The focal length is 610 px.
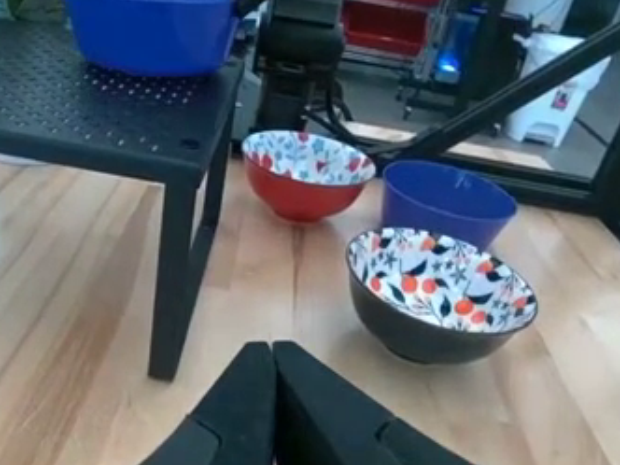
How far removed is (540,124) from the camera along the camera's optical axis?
12.840ft

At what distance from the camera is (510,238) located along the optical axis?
620 millimetres

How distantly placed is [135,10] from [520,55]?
3847 millimetres

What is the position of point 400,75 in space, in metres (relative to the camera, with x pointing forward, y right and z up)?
(3.938, 0.541, 0.967)

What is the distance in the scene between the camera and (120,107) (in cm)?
31.9

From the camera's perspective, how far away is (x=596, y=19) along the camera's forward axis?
4.057 meters

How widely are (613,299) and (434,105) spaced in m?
3.395

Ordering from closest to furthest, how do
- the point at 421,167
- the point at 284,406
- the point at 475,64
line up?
the point at 284,406, the point at 421,167, the point at 475,64

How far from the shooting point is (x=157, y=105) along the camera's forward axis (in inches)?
13.12

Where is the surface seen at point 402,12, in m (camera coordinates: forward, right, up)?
(3.935, 0.549, 1.354)

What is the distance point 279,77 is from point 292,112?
3.9 centimetres

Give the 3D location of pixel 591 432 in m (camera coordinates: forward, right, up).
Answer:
(0.386, 0.168, -0.122)

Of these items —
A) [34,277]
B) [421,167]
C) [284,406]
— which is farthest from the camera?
[421,167]

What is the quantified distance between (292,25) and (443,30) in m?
3.410

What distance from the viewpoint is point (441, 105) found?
12.599ft

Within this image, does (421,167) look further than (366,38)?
No

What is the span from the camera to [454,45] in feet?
12.551

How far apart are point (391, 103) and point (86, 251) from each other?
3.444 metres

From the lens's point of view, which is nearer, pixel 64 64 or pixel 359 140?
pixel 64 64

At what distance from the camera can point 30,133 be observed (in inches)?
10.44

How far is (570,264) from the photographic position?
59.5 cm

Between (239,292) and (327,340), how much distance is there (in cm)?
7.4

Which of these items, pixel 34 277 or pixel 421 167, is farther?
pixel 421 167
